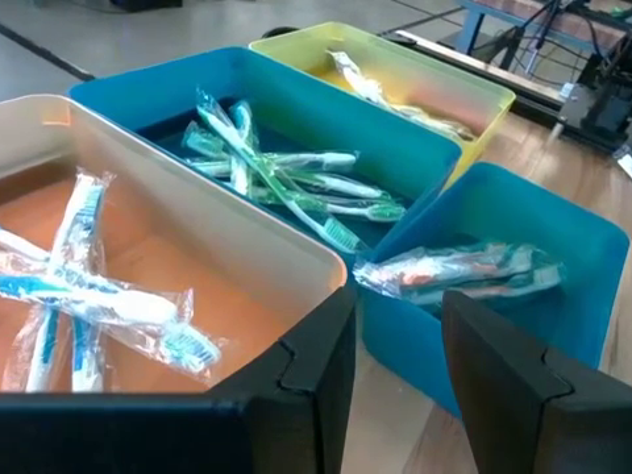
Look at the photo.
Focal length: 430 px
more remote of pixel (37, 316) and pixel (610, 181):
pixel (610, 181)
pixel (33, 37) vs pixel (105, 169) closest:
pixel (105, 169)
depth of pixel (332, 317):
0.09 metres
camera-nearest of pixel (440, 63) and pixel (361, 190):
pixel (361, 190)
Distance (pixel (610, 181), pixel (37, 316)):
0.58 metres
